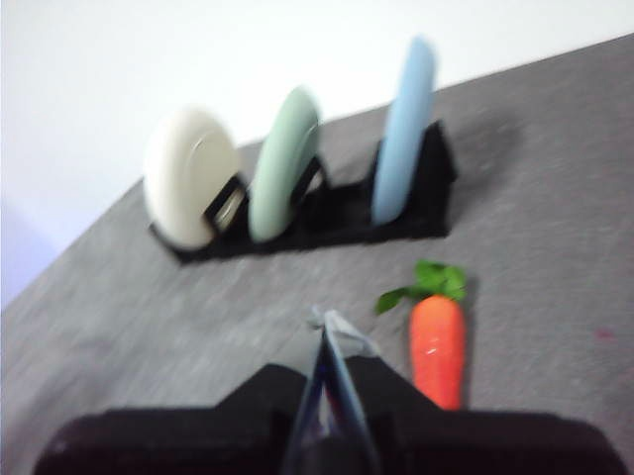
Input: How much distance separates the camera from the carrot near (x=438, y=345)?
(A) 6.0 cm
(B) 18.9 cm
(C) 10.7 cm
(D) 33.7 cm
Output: D
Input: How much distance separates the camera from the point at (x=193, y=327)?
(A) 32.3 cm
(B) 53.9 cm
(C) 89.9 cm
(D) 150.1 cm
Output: B
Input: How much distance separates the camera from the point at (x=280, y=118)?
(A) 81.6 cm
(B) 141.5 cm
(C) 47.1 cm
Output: C
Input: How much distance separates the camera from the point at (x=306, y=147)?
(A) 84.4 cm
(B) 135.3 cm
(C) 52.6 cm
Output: C
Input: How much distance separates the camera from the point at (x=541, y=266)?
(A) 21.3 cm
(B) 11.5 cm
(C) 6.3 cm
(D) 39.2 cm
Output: D
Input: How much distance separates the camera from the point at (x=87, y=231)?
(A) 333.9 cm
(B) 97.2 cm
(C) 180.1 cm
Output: B
